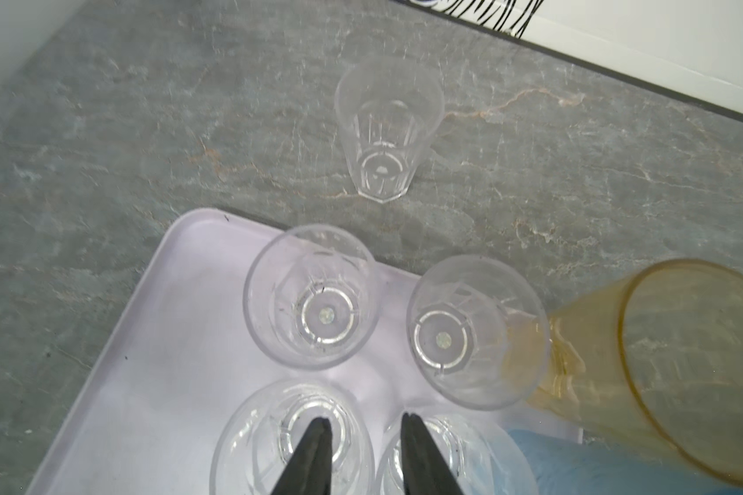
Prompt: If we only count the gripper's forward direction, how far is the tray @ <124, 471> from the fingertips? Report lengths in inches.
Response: 2.9

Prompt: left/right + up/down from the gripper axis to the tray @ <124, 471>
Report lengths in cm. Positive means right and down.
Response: [-18.3, 14.9]

